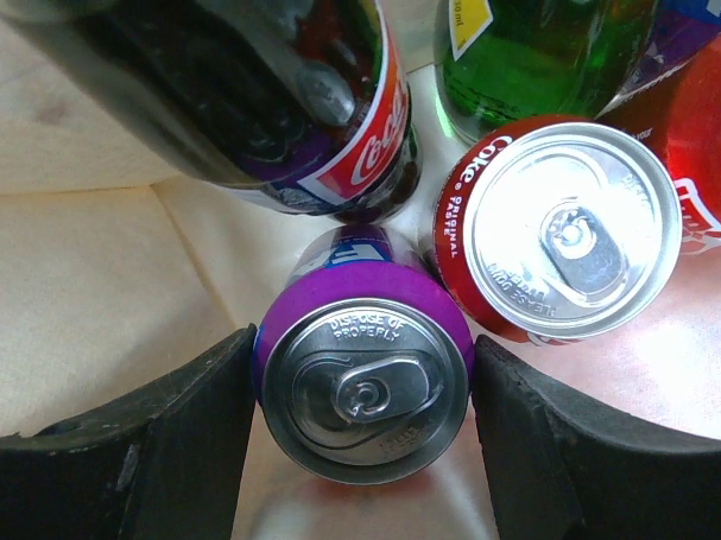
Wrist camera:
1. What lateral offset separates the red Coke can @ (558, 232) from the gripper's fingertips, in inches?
1.9in to the right
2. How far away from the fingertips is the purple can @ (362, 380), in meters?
0.036m
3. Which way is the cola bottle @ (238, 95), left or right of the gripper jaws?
left
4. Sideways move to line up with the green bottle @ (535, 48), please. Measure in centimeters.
4.4cm to the right
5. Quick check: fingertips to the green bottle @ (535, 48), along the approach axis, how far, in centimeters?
4.3cm
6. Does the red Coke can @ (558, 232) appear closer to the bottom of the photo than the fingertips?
no
